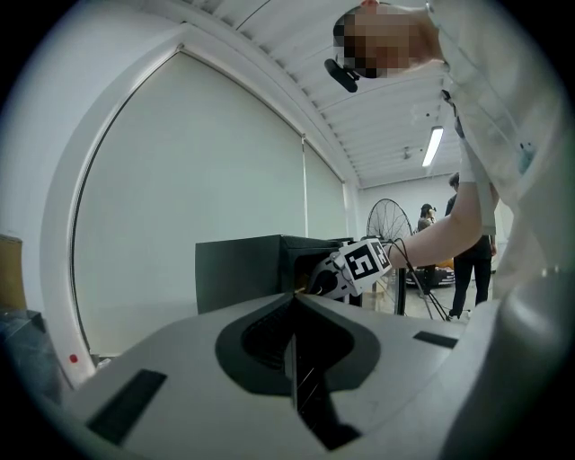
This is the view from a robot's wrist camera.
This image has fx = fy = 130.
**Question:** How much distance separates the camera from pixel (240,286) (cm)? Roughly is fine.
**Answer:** 21 cm

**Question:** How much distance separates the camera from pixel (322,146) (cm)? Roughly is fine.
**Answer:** 188 cm

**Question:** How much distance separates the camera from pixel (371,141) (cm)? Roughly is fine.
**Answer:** 192 cm

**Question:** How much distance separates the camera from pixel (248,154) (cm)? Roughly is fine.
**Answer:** 96 cm

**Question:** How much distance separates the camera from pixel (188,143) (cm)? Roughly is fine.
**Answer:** 61 cm

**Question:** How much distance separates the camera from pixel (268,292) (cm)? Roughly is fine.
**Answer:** 17 cm

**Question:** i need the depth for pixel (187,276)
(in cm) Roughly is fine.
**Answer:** 58 cm

